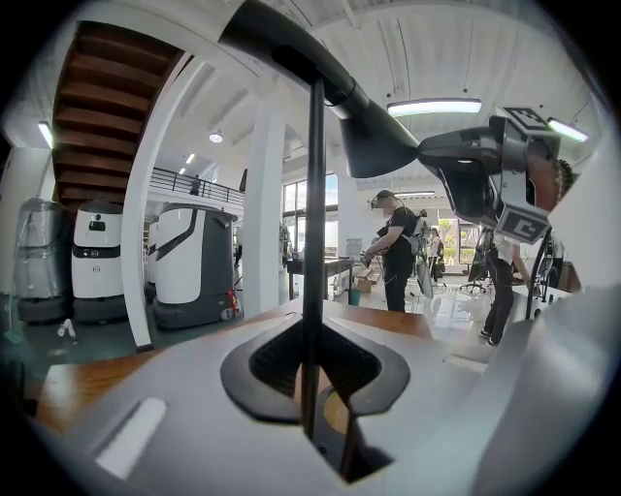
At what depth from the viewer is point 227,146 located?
5.34 m

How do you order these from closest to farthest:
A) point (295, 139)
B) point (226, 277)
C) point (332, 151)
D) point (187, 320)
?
point (187, 320) → point (226, 277) → point (332, 151) → point (295, 139)

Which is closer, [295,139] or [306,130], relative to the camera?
[306,130]

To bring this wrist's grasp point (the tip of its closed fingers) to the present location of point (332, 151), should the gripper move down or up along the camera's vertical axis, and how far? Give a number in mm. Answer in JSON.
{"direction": "up", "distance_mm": 1812}

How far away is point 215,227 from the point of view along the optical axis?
45.91 inches

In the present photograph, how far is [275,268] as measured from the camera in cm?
118.0

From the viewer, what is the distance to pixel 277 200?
1182mm

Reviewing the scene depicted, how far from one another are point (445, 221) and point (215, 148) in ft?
32.84

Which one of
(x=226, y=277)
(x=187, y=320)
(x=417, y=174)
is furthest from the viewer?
(x=417, y=174)

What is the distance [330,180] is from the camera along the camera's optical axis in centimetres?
691.9

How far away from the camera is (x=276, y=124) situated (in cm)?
112.9

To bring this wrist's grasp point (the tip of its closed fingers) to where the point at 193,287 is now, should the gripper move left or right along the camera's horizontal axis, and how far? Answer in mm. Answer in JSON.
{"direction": "left", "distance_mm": 964}

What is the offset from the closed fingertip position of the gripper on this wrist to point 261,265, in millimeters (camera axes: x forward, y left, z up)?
(953, 374, -103)

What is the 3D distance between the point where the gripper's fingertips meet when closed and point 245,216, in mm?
1217

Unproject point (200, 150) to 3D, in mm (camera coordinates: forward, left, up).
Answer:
(5062, 5029, 4349)

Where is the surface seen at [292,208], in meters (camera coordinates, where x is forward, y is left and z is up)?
(8.158, 1.006, 2.085)

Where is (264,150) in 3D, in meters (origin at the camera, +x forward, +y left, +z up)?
(1.062, 0.380, 0.788)

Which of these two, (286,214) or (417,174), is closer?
(417,174)

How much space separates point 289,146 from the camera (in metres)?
5.59

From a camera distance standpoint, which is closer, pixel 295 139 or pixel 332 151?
pixel 332 151

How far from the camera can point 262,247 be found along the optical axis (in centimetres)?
106.9

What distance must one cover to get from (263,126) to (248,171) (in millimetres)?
473

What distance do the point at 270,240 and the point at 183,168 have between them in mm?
9086

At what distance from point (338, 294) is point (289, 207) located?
276.84 inches

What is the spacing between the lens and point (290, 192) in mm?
8245

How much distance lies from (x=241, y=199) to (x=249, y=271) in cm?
710.4

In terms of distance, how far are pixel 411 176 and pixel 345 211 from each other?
3.28 m
